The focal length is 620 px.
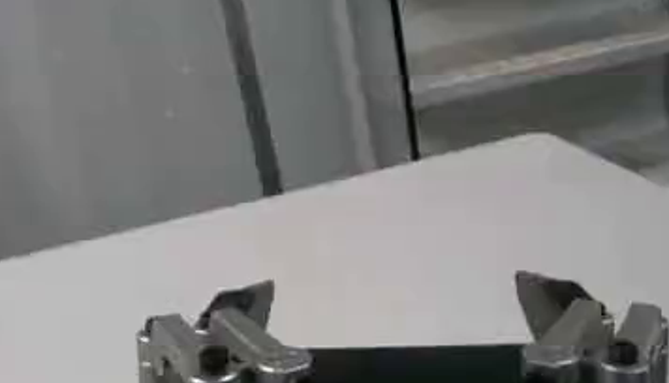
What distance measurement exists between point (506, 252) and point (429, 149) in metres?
1.257

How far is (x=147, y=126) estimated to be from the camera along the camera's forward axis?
6.142ft

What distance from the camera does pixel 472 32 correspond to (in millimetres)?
1700

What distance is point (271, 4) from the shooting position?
1830 millimetres

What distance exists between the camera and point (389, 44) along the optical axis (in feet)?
4.023

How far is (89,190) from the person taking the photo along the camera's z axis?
1.899 meters

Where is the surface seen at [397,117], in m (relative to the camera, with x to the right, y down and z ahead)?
(0.133, -0.155, 1.287)

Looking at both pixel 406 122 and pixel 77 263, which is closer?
pixel 77 263

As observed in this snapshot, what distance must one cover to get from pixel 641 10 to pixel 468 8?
517mm

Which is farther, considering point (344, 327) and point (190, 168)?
point (190, 168)

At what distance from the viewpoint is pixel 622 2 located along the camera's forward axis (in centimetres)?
173.8

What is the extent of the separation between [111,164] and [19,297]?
137.9 cm

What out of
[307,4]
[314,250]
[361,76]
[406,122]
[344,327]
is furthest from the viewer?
[307,4]

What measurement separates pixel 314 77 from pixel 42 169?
0.832 meters

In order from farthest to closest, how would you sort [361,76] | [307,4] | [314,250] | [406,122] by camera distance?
[307,4]
[361,76]
[406,122]
[314,250]

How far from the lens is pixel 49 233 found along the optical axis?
191.5 cm

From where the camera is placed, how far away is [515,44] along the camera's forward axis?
1.564 metres

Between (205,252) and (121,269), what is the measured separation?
0.077 metres

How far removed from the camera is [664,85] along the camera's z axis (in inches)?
69.89

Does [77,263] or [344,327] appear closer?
[344,327]

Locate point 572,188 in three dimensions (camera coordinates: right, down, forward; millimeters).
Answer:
(222, -3, 564)

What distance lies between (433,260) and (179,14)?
1.513 m

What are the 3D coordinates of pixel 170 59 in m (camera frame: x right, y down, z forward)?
(-0.473, -0.385, 1.829)
